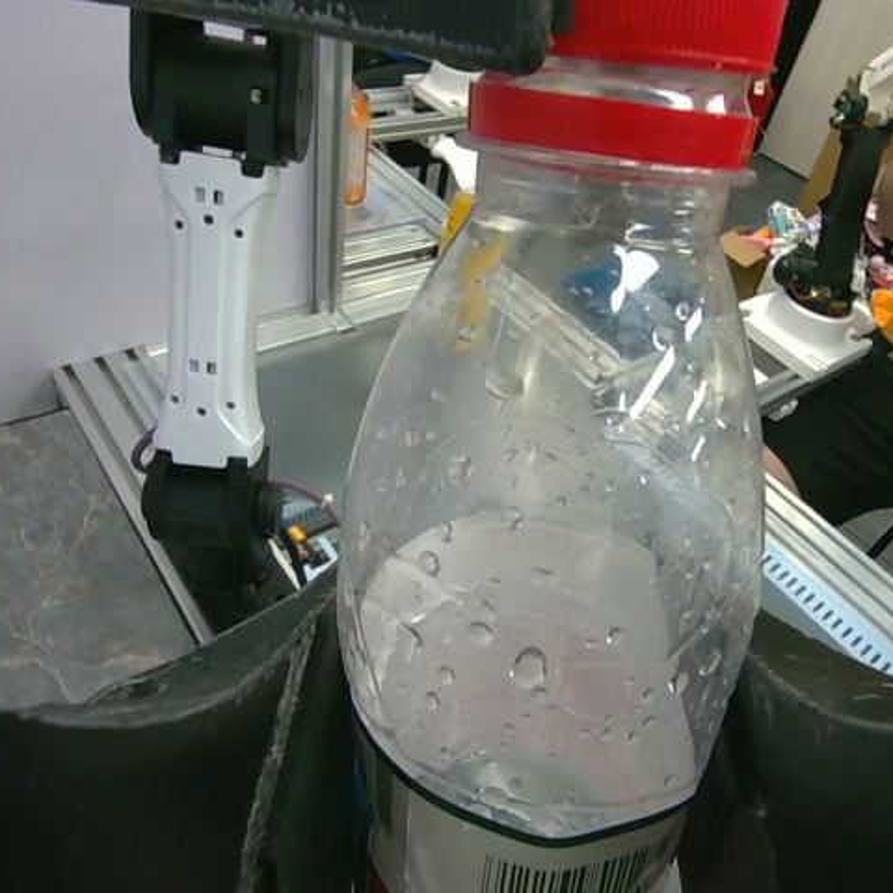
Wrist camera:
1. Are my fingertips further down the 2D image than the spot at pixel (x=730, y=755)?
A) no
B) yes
A
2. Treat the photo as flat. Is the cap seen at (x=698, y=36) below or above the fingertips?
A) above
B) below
A
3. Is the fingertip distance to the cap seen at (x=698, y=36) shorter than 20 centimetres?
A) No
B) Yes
B
